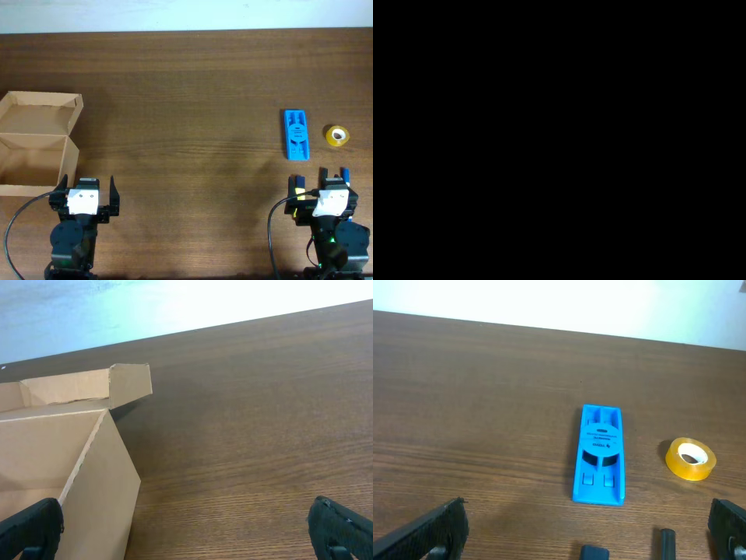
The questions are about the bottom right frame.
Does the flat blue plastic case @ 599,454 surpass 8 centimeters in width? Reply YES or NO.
NO
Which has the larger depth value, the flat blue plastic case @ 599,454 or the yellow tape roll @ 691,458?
yellow tape roll
